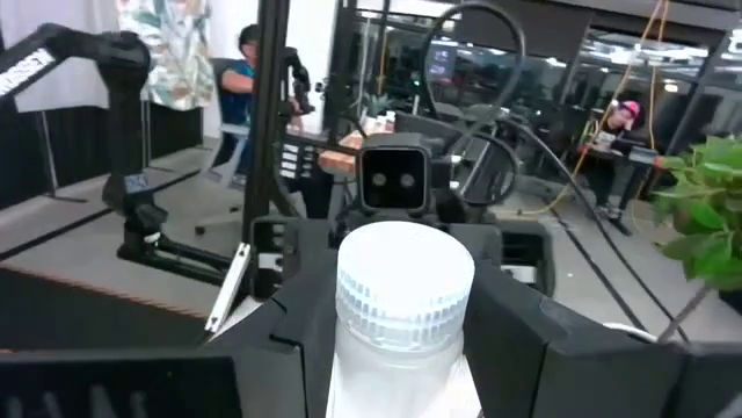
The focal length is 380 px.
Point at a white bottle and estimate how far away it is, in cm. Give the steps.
Pixel: (404, 312)
Endpoints: (337, 317), (461, 324)
Apparent size = sqrt((461 - 337)^2 + (324 - 317)^2) = 124 px
Real size: about 2.7 cm
Distance = focal length * real size / apparent size = 380 * 2.7 / 124 = 8.3 cm
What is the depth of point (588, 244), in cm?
332.9
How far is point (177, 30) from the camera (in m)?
2.986
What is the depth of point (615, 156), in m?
3.728
